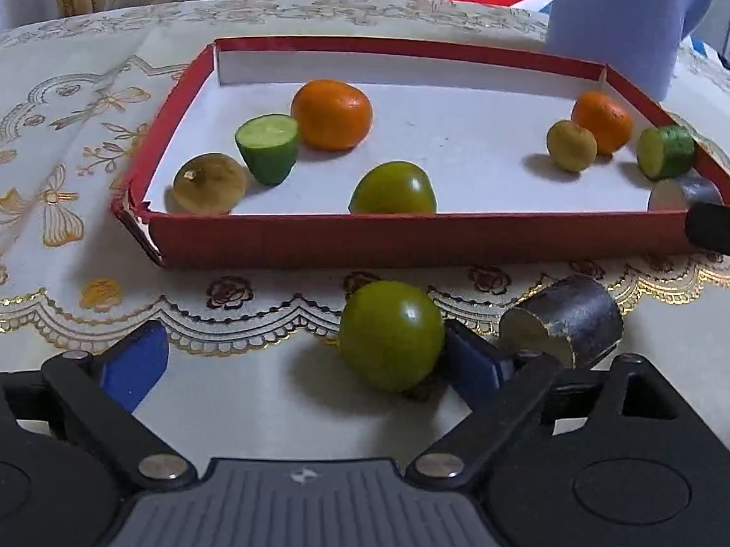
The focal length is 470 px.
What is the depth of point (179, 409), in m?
0.139
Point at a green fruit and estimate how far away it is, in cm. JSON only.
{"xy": [389, 328], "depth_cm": 12.4}
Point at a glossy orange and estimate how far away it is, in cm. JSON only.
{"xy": [333, 115], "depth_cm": 24.2}
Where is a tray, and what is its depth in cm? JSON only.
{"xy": [466, 112], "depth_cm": 29.9}
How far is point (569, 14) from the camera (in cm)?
38.2
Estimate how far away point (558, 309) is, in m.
0.132
